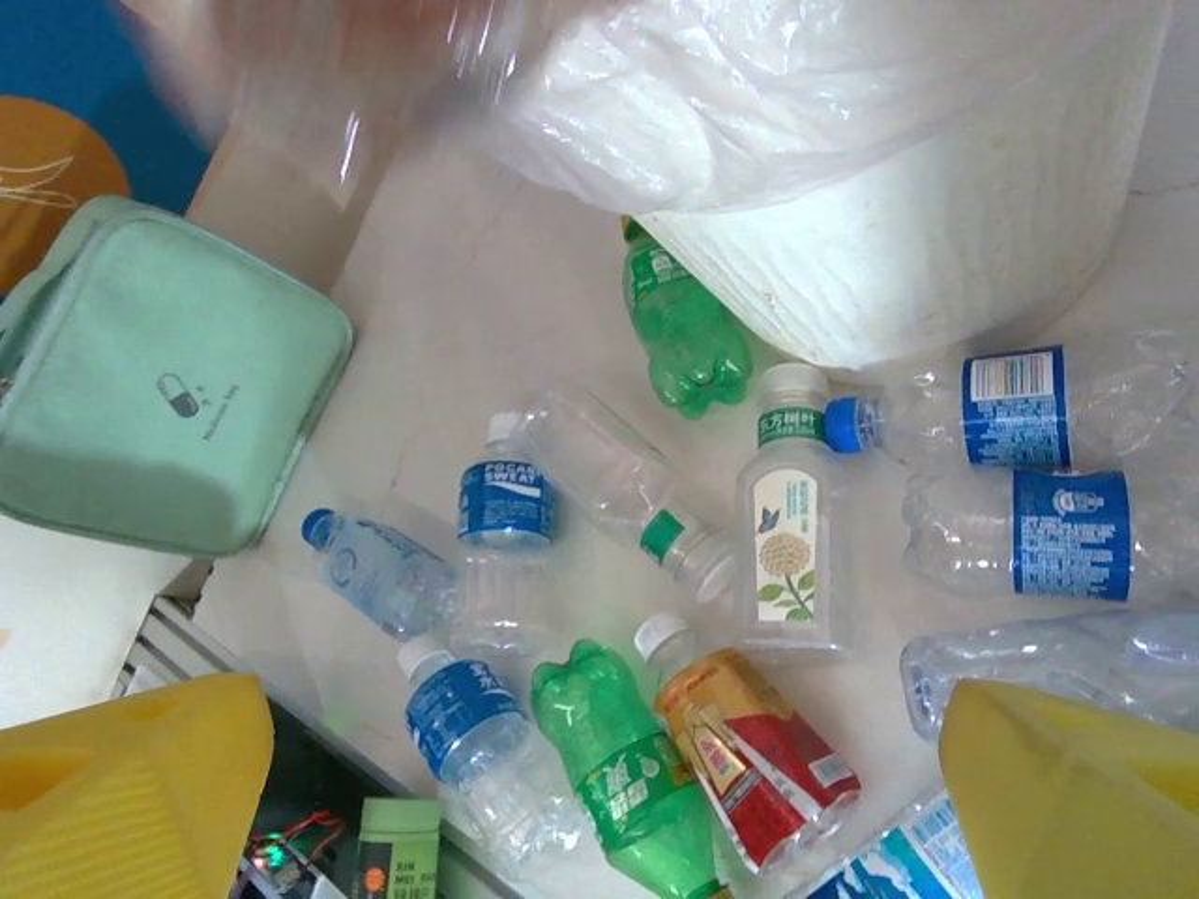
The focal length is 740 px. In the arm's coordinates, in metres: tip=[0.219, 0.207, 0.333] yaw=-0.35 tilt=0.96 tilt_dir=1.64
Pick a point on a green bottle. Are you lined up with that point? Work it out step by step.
Green bottle: pixel (639, 791)
Spot straight below the gripper: (943, 736)
Error right in the picture ≈ -0.135 m
Error up in the picture ≈ -0.026 m
Picture right, in the arm's axes = (cos(yaw), sin(yaw)) = (cos(-0.35), sin(-0.35)) = (0.939, -0.343)
Picture up, in the arm's axes = (-sin(yaw), cos(yaw)) = (0.343, 0.939)
Move = error right × picture right + error up × picture up = -0.135 × (0.939, -0.343) + (-0.026) × (0.343, 0.939) = (-0.136, 0.022) m
Target = tip + move = (0.219, 0.207) + (-0.136, 0.022) = (0.083, 0.229) m
Distance to move = √((-0.136)² + 0.022²) = 0.138 m
Lined up (within 0.02 m)? 0.138 ≥ 0.02, so no
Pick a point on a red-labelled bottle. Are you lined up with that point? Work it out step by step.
Red-labelled bottle: pixel (780, 791)
Spot straight below the gripper: (943, 736)
Error right in the picture ≈ -0.063 m
Error up in the picture ≈ -0.023 m
Picture right, in the arm's axes = (cos(yaw), sin(yaw)) = (cos(-0.35), sin(-0.35)) = (0.939, -0.343)
Picture up, in the arm's axes = (-sin(yaw), cos(yaw)) = (0.343, 0.939)
Move = error right × picture right + error up × picture up = -0.063 × (0.939, -0.343) + (-0.023) × (0.343, 0.939) = (-0.067, 0.000) m
Target = tip + move = (0.219, 0.207) + (-0.067, 0.000) = (0.152, 0.207) m
Distance to move = √((-0.067)² + 0.000²) = 0.067 m
Lined up (within 0.02 m)? 0.067 ≥ 0.02, so no
